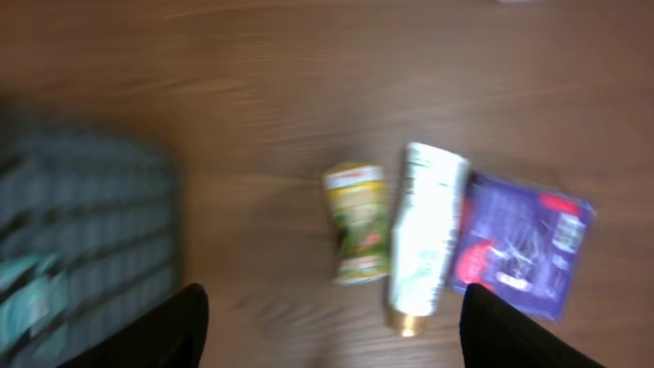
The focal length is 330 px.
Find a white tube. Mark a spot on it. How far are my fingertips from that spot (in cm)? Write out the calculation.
Where the fingertips would meet: at (324, 302), depth ≈ 9.5 cm
White tube: at (425, 228), depth ≈ 36.9 cm
Forward = object depth - fingertip depth = 36.9 - 9.5 = 27.4 cm
Right of the fingertips ≈ 10.9 cm
Down from the fingertips ≈ 1.5 cm
Straight-line distance = √(forward² + right² + down²) = √(27.4² + 10.9² + 1.5²) = 29.5 cm
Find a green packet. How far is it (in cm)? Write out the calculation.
Location: (355, 187)
Edges: (353, 164), (365, 281)
Apparent span = √((365 - 353)² + (281 - 164)²) = 118 px
Actual span ≈ 12.8 cm
Distance from the camera = focal length · actual span / apparent span = 330 · 12.8 / 118 = 35.8 cm
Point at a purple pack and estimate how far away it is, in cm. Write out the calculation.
Location: (525, 223)
Edges: (462, 228), (575, 262)
Apparent span = √((575 - 462)² + (262 - 228)²) = 118 px
Actual span ≈ 12.0 cm
Distance from the camera = focal length · actual span / apparent span = 330 · 12.0 / 118 = 33.6 cm
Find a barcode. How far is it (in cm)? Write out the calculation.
Location: (568, 233)
Edges: (563, 250), (574, 216)
Apparent span = √((574 - 563)² + (250 - 216)²) = 36 px
Actual span ≈ 3.7 cm
Distance from the camera = focal length · actual span / apparent span = 330 · 3.7 / 36 = 33.9 cm
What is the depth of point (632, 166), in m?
0.382
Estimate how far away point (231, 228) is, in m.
0.428
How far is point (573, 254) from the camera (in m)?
0.337
